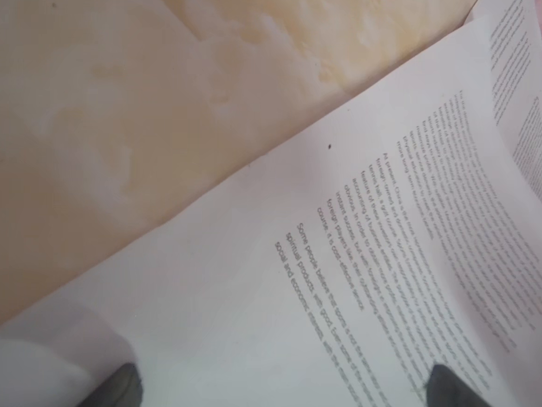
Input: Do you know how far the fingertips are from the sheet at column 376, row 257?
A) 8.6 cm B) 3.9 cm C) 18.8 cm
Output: A
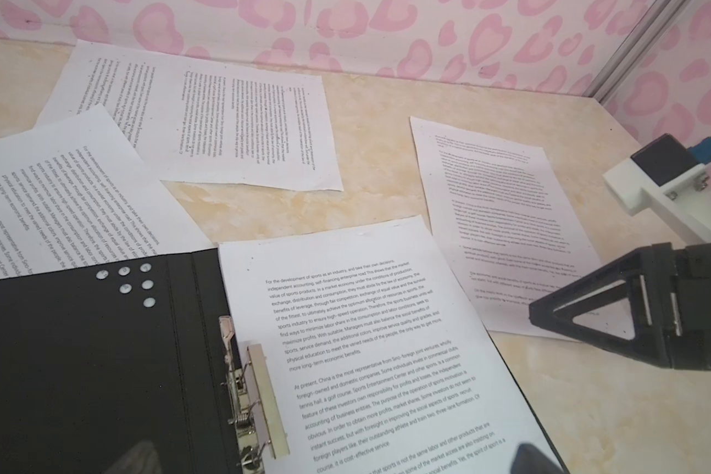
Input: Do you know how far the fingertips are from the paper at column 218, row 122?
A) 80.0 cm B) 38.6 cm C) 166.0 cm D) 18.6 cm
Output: B
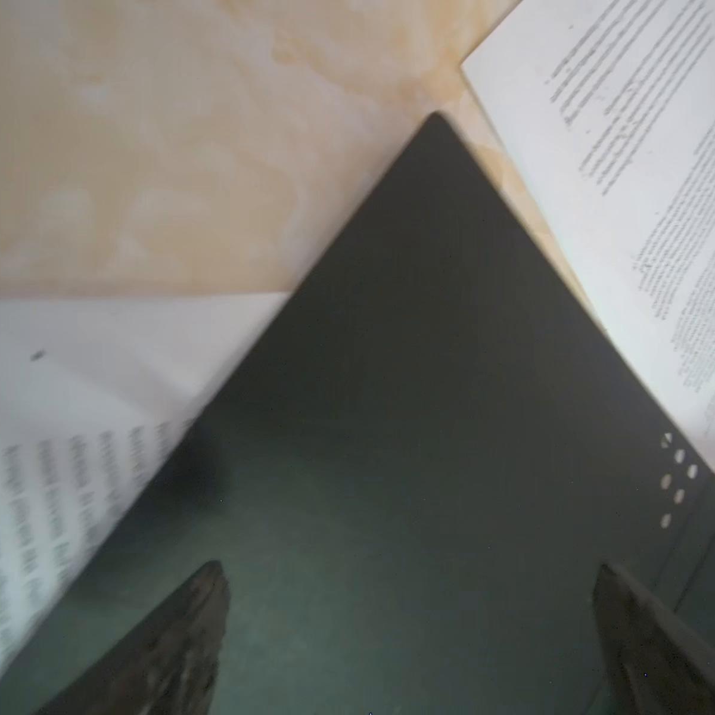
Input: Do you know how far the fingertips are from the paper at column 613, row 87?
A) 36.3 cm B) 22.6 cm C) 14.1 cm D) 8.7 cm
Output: B
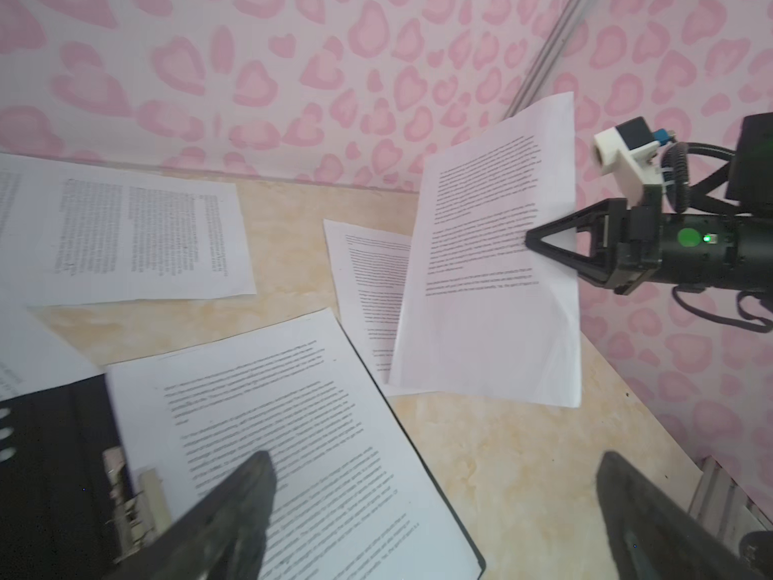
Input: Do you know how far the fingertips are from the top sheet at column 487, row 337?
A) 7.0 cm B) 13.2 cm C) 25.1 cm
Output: C
